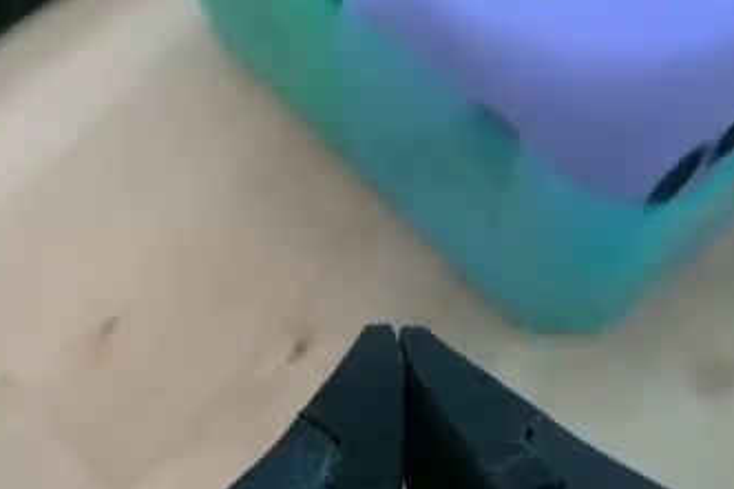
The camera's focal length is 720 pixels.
Query: To centre the translucent green tray at (x=562, y=253) in a zoomed-in view, which direction should the view window pan, left or right?
Result: right
Query: If a printed copy of the photo were rotated by 180 degrees once, where would the translucent green tray at (x=562, y=253) be, right or left?
Result: left
